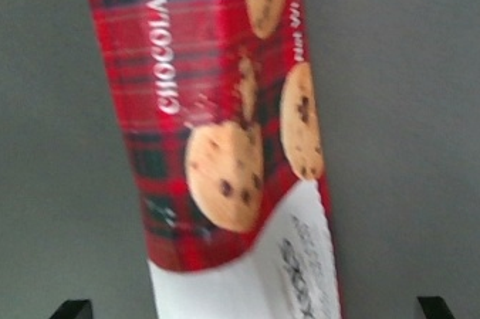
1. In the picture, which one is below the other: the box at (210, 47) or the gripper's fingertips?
The gripper's fingertips.
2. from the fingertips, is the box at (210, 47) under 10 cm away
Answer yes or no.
Yes.
